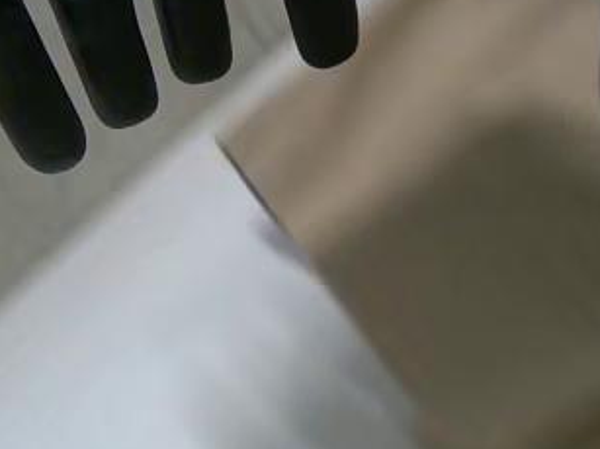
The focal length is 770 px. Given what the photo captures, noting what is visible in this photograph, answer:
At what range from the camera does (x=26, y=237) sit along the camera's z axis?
22.49 inches

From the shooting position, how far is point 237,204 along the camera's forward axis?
1.612 feet

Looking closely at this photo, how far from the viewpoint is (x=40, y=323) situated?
0.513 metres

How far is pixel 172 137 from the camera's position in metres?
0.602

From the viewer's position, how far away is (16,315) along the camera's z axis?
0.540 metres

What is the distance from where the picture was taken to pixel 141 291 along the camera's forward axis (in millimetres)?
473

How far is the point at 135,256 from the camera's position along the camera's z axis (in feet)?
1.670

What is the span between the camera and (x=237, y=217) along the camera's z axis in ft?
1.575
